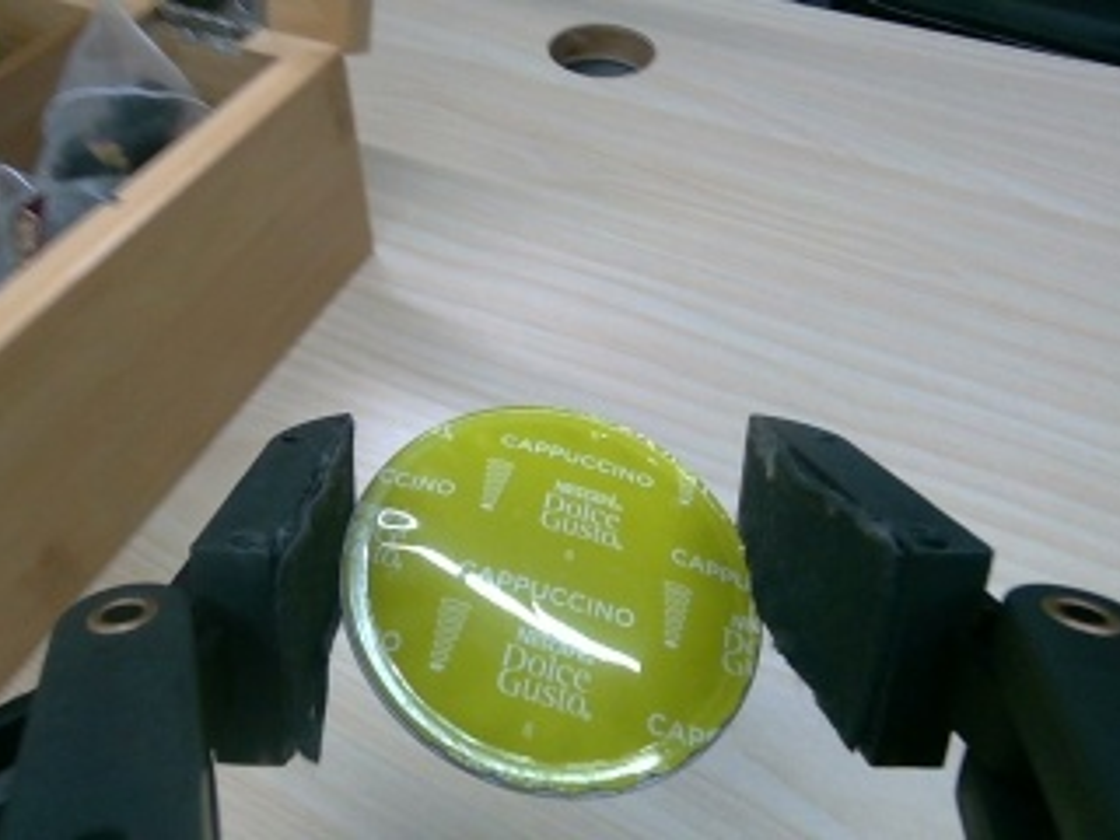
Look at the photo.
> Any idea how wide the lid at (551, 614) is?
5.1 cm.
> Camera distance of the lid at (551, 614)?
9.2 cm.
